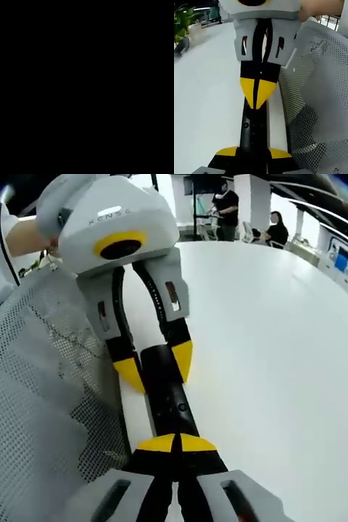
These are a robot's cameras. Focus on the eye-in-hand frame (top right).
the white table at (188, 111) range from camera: 5.8 in
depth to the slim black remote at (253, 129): 5.2 in
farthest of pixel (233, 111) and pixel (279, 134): Pixel (233, 111)
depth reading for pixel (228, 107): 6.4 in
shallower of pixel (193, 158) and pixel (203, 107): Pixel (193, 158)
